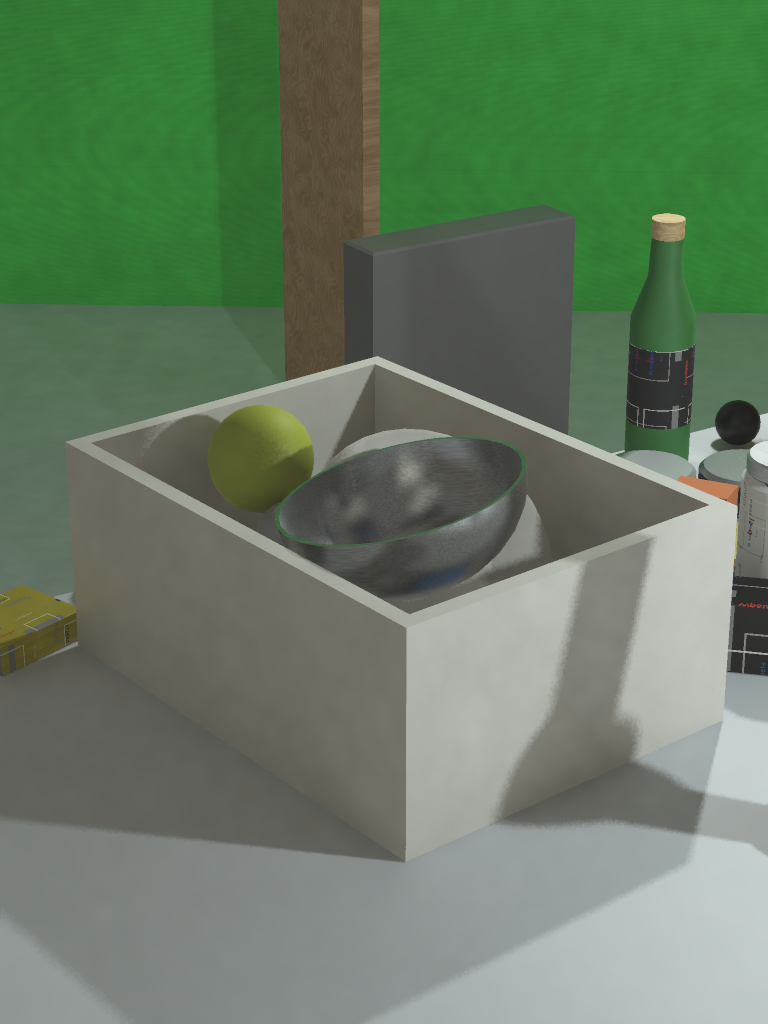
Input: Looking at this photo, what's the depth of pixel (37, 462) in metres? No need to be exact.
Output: 4.2
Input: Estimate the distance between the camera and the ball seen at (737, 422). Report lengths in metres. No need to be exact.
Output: 2.1
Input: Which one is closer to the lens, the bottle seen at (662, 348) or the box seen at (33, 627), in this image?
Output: box
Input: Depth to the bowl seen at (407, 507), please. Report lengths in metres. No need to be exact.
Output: 1.6
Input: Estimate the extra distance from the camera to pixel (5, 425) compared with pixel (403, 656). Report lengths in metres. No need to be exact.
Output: 3.0
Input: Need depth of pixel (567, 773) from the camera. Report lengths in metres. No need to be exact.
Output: 1.5
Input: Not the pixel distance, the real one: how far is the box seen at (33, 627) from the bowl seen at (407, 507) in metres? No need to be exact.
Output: 0.3
